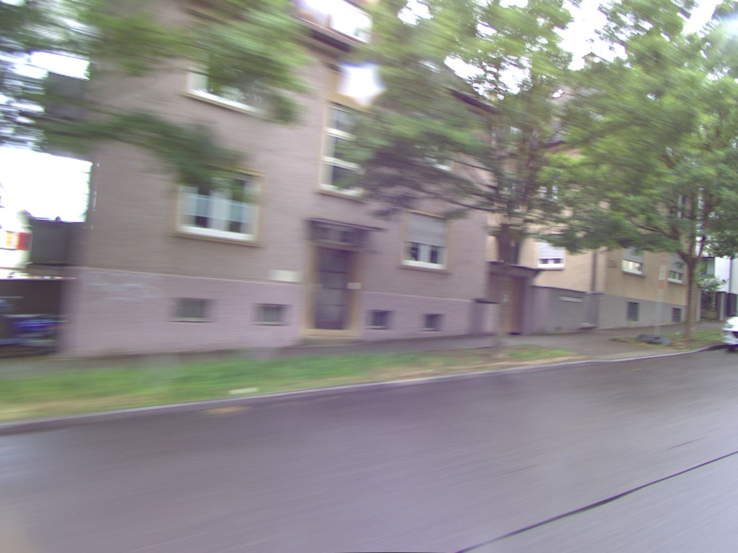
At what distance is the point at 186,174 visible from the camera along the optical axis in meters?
7.06

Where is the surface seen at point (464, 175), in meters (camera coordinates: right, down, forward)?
(1.93, -1.95, 9.05)

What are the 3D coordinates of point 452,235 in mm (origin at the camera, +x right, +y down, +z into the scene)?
(2701, -1271, 14484)

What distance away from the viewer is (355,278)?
41.4ft

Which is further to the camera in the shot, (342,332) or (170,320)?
(342,332)

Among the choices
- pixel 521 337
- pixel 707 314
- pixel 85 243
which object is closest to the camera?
pixel 85 243

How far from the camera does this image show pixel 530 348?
35.6 feet

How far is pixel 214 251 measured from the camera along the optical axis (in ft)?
35.2

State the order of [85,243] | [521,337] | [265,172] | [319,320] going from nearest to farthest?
[85,243] < [265,172] < [319,320] < [521,337]

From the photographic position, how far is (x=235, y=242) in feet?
36.0

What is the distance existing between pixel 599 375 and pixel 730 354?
5.57m

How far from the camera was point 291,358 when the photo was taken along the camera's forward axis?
846 cm

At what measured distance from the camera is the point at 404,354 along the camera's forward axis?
977cm

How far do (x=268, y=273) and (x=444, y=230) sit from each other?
5.85 meters

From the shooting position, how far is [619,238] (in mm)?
13910

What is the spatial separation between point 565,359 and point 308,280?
6571 mm

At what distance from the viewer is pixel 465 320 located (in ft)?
48.2

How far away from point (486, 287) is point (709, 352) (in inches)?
262

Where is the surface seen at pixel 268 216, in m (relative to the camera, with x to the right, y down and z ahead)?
(-2.48, -1.42, 11.36)

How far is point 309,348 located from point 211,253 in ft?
10.2

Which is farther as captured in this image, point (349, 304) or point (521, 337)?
point (521, 337)

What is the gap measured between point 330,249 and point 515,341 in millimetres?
5601

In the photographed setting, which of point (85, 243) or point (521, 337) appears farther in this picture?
point (521, 337)
